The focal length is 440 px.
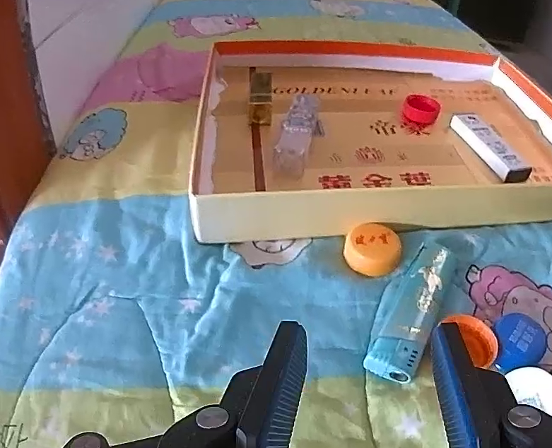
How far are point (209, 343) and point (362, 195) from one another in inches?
4.18

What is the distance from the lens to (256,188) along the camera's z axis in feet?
0.886

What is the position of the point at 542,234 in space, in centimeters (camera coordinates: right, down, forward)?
(16.7, 0.7, 23.9)

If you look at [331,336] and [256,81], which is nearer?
[331,336]

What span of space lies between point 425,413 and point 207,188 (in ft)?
0.573

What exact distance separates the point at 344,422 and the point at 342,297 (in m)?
0.065

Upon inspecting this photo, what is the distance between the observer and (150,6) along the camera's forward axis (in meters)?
0.629

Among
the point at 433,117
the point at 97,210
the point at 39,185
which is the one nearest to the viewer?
the point at 97,210

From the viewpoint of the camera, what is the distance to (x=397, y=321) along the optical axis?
0.618 ft

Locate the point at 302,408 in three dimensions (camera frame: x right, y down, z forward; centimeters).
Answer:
(0.8, 7.6, 16.8)

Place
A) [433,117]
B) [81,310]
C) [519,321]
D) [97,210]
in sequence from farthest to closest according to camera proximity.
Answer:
[433,117], [97,210], [81,310], [519,321]

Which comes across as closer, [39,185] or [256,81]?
[39,185]

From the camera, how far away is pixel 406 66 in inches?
15.89

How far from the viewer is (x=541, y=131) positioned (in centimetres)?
33.9

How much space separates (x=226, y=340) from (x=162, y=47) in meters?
0.372

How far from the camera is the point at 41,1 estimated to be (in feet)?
0.872

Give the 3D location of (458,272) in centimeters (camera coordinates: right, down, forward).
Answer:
(9.8, 2.7, 22.1)

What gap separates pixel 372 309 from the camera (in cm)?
20.6

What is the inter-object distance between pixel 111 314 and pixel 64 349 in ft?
0.099

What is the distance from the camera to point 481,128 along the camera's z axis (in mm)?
312

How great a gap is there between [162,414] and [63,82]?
0.289 meters

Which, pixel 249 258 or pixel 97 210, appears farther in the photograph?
pixel 97 210

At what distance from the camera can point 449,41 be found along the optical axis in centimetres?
52.3
